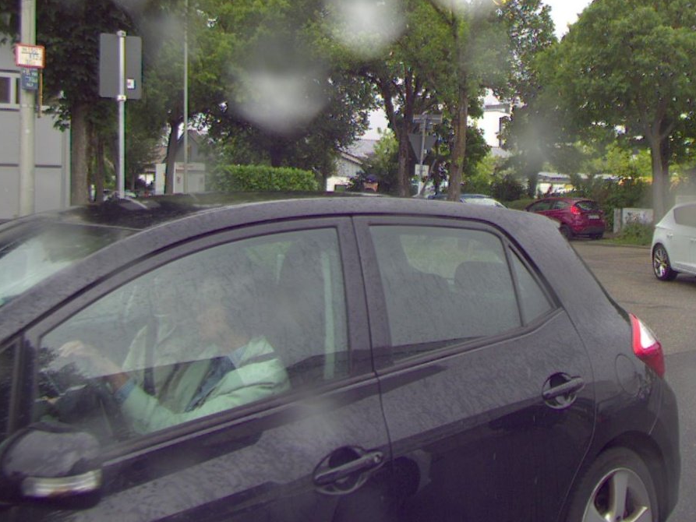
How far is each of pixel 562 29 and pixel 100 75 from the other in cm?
1940

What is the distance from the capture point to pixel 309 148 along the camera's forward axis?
4983 centimetres

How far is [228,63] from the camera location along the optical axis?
98.8 ft

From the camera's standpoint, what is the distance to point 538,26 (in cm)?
3408

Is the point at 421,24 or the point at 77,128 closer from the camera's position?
the point at 77,128

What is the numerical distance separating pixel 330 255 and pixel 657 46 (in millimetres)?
21157

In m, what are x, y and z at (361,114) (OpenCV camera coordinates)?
(0.88, -9.39, 50.07)

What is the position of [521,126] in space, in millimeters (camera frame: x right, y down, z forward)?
(8154, -6137, 35746)

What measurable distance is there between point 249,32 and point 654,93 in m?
15.5

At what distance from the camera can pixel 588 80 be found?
21364 mm

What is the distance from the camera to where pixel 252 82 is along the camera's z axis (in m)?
30.9

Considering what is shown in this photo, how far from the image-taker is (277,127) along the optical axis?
48.7 metres

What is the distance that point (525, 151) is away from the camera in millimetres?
38463

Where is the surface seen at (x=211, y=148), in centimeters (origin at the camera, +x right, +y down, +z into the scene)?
(-1217, -973, 6779)

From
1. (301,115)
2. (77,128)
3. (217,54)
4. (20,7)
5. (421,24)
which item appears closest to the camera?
(20,7)

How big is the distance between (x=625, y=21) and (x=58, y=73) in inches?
666

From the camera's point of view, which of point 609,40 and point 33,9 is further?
point 609,40

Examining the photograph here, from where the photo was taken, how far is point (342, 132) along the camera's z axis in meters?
46.6

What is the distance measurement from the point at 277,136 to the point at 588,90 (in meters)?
28.0

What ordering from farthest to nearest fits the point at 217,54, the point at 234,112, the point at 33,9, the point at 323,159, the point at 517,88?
the point at 323,159
the point at 234,112
the point at 517,88
the point at 217,54
the point at 33,9

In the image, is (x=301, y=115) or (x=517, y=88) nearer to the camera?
(x=517, y=88)

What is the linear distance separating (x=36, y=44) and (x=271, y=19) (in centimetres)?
2424

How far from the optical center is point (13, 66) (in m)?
6.91
